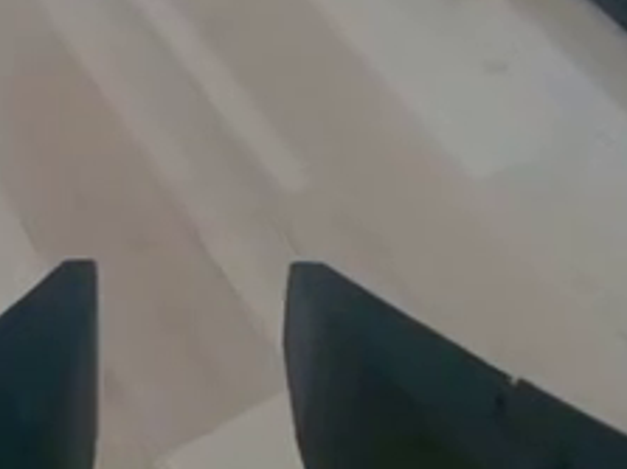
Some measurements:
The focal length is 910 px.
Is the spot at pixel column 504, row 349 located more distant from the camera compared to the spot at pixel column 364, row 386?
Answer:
yes
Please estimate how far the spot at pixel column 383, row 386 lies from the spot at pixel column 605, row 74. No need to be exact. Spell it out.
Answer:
thirty-one centimetres
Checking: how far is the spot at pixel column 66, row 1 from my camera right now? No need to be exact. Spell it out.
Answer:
thirty-four centimetres
